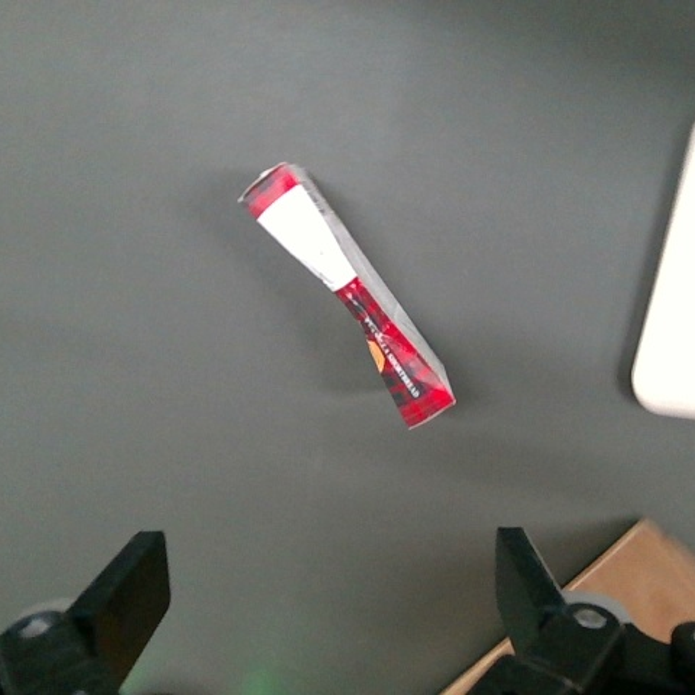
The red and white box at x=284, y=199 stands 11.0 cm high.
